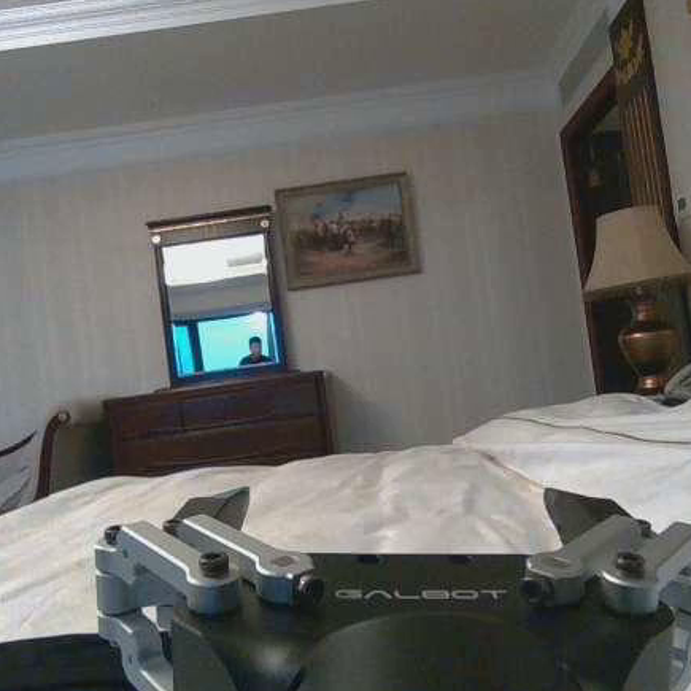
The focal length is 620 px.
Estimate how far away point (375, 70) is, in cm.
343.2
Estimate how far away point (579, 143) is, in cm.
354.3
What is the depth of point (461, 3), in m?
2.90
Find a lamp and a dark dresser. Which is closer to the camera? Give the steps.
Lamp: at (639, 258), depth ≈ 226.8 cm
Dark dresser: at (254, 420), depth ≈ 318.5 cm
Comparison: 226.8 < 318.5
Closer: lamp
